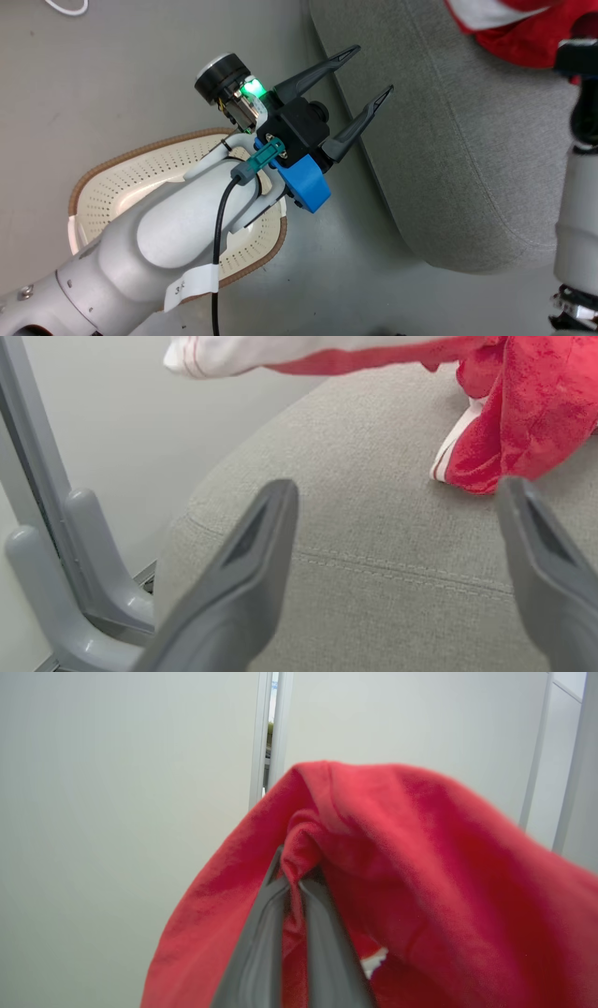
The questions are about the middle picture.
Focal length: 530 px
**Question:** What depth would a depth sensor at the camera report for the spot at pixel (521, 367)? Give it in m.
**Answer:** about 0.302 m

**Question:** Please tell me the depth of the spot at pixel (189, 464) as seen from the camera. Give it in m.
**Answer:** about 0.832 m

**Question:** please estimate depth for the spot at pixel (387, 466)
Give it in m.
**Answer:** about 0.380 m

